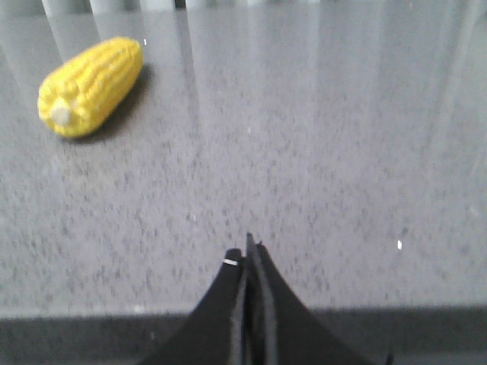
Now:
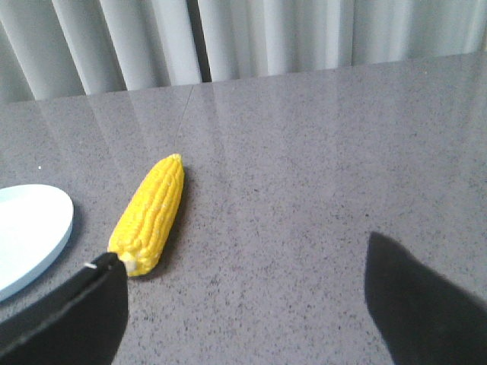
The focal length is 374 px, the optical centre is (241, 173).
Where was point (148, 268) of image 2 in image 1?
[86, 125]
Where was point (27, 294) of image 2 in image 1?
out of view
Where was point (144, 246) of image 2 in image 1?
[81, 92]
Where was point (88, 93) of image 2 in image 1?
[48, 13]
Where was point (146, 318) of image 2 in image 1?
[79, 171]
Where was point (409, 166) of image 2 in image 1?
[393, 64]
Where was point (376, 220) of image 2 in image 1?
[355, 101]
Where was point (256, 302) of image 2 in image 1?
[213, 159]
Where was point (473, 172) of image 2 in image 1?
[460, 69]
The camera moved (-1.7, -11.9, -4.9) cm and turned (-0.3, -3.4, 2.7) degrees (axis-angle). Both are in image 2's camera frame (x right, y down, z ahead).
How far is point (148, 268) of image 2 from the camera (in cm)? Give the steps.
Match in image 1: (86, 125)
Lens distortion: small
Corrected for the turn = (86, 125) rotated by (0.3, 3.4, -2.7) degrees = (109, 131)
Parallax in y = 131 − 268 = -137 px
Pixels from centre = 131 − 173 = -42 px
Depth = (focal length × move down − pixels from centre × move ahead) ÷ parallax = (374 × (-11.9) − (-42) × (-4.9)) ÷ (-137) = (-4450.6 − 205.8) ÷ (-137) = -4656.4 ÷ (-137) = 34.0 cm
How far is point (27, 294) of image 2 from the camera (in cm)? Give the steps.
Match in image 1: out of view, so can't triangulate
Estimated depth ≈ 35.1 cm
